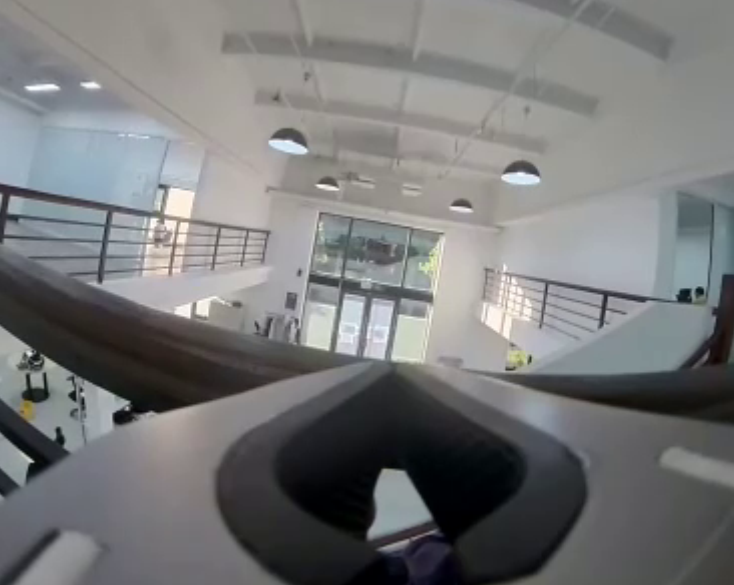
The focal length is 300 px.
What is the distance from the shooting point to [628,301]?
2666mm

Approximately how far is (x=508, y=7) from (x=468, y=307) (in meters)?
5.94

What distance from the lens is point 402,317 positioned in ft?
23.67

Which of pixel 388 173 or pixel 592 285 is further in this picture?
pixel 388 173

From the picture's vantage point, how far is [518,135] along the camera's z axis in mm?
4028

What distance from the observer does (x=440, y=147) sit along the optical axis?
4.99m

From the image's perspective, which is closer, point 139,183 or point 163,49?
point 163,49

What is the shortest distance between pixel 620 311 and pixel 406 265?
4.73m

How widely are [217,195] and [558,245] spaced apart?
5518 millimetres

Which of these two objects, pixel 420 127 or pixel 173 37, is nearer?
pixel 173 37

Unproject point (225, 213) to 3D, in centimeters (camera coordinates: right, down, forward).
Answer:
(-255.9, -133.5, 512.8)

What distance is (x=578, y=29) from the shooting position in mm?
1735

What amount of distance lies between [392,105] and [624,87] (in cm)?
319.0

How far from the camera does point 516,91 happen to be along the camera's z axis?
2853 mm

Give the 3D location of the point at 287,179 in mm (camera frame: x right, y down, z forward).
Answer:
(-1839, -2507, 6495)

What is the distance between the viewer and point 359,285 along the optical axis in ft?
23.40

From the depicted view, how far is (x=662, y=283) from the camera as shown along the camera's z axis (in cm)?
233.1

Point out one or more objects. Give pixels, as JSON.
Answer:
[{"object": "handrail", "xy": [117, 339]}]
